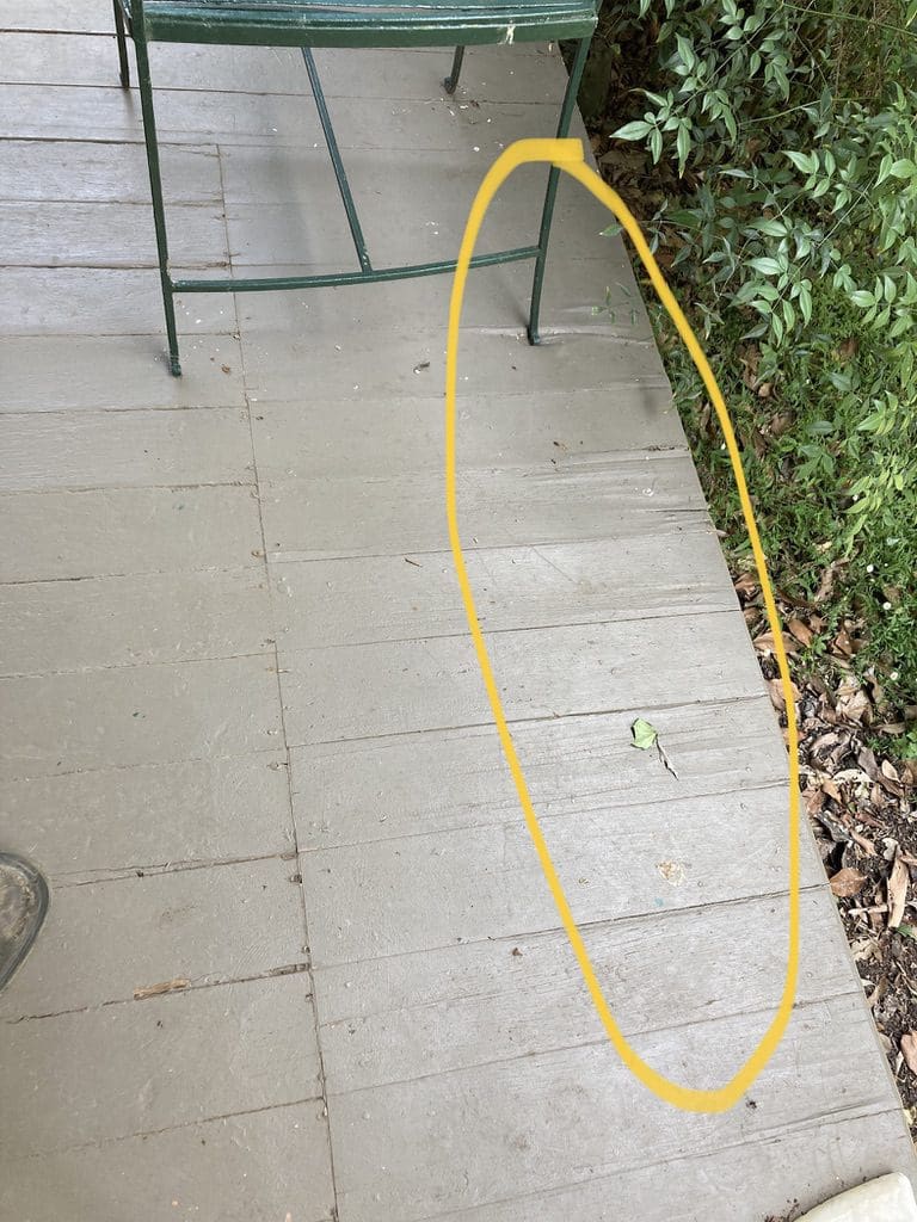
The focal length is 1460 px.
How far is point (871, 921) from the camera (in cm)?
167.9
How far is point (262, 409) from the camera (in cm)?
154.3
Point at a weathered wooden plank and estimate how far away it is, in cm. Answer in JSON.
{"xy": [554, 993], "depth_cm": 131.2}
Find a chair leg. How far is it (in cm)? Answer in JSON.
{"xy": [158, 197], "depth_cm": 141.8}
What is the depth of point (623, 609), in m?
1.515
